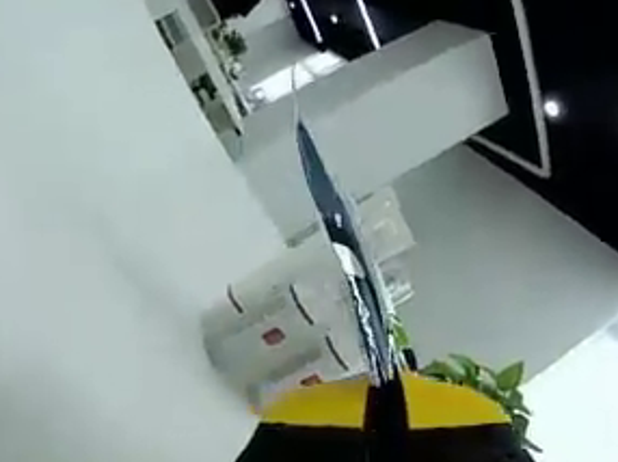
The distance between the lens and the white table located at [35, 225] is 19cm.
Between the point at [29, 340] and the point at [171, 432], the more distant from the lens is the point at [171, 432].
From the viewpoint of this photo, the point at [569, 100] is 260cm away.
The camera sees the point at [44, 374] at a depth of 15cm.
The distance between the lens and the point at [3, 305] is 14cm.
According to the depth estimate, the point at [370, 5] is 427cm from the camera.
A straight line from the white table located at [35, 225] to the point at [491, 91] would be 330cm long.
